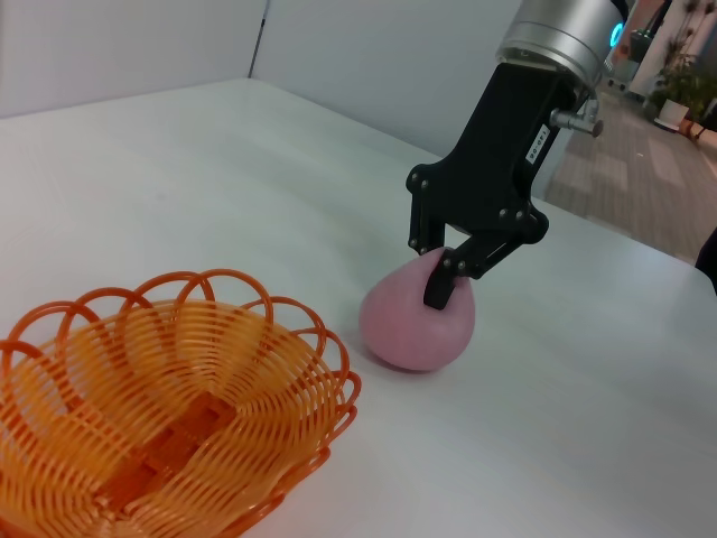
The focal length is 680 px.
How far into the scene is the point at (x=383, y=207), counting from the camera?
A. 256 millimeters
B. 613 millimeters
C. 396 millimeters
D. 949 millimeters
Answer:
B
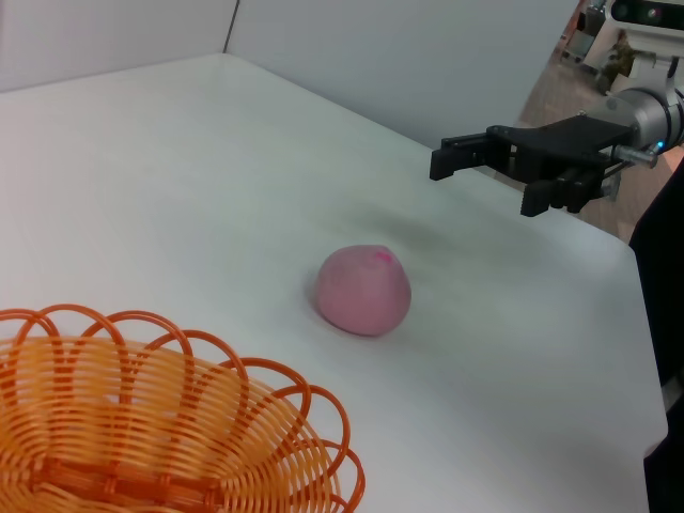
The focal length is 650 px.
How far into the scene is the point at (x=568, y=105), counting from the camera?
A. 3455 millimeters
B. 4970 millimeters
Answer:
B
